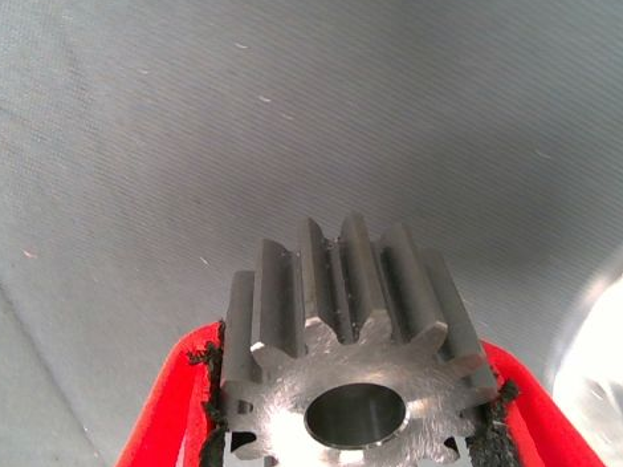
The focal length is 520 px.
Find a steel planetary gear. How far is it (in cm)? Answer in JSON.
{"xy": [357, 372], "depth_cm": 7.2}
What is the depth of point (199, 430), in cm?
7.1
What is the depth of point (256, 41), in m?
0.101
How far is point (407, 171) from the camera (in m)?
0.114
